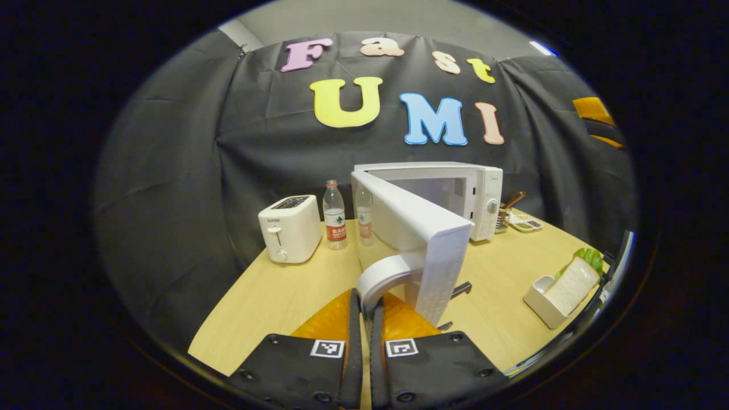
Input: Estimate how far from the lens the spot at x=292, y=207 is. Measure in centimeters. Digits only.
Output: 49.8
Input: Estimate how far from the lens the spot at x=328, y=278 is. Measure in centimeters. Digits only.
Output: 42.9
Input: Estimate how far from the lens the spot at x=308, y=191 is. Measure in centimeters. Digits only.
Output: 79.0
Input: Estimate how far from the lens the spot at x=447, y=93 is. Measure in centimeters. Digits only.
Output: 73.7
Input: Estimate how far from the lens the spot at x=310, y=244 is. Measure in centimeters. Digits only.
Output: 54.3
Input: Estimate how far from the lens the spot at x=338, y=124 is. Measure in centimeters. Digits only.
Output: 72.5
